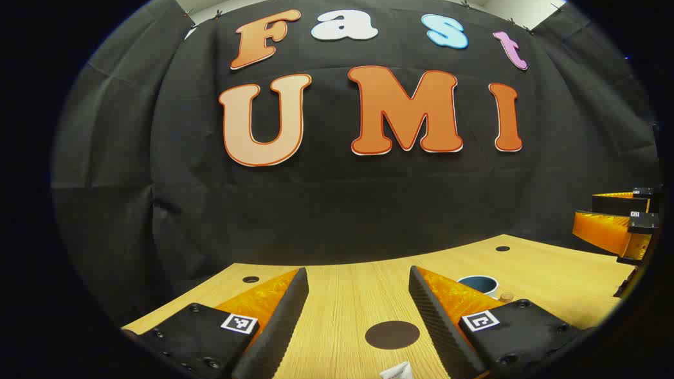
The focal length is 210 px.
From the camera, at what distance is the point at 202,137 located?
0.554 metres

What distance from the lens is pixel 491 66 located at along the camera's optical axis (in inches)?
19.41

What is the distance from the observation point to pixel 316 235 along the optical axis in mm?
624

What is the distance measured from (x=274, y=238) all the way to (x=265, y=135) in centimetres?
36.3

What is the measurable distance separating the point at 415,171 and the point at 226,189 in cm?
59.7

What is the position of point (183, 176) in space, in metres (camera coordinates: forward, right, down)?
(0.555, -0.522, -0.042)

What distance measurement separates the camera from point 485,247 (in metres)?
0.545

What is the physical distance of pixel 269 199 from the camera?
60.4cm

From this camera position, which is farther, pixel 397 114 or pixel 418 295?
pixel 397 114

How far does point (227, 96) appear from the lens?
52.3cm

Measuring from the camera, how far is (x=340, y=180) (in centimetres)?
59.6

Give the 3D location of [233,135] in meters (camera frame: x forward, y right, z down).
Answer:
(0.553, -0.321, -0.181)

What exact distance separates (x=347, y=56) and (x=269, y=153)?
1.360ft

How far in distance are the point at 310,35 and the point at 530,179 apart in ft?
3.423

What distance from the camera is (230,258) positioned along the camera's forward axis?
0.629 m

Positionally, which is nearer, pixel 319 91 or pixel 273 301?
pixel 273 301

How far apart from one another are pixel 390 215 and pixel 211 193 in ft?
1.926

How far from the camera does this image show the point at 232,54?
1.653 ft

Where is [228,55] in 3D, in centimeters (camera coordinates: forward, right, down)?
(50.5, -40.3, -52.9)

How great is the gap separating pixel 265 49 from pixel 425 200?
2.552 feet
